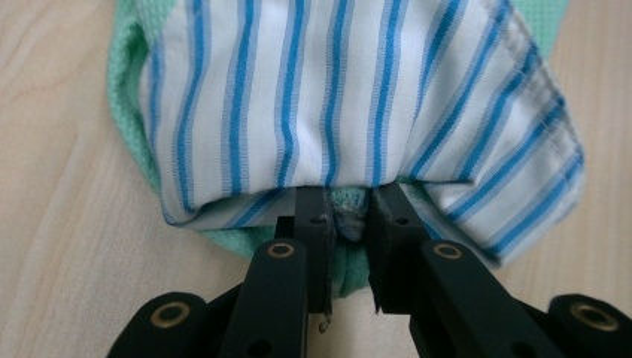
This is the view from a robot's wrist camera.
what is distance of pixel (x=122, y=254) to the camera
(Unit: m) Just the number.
0.106
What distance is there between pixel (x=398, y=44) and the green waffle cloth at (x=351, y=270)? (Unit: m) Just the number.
0.064
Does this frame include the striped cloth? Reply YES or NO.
YES.
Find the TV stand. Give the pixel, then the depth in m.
Not in view.
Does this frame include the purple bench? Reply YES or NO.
NO.
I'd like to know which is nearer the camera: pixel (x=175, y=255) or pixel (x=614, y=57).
pixel (x=175, y=255)
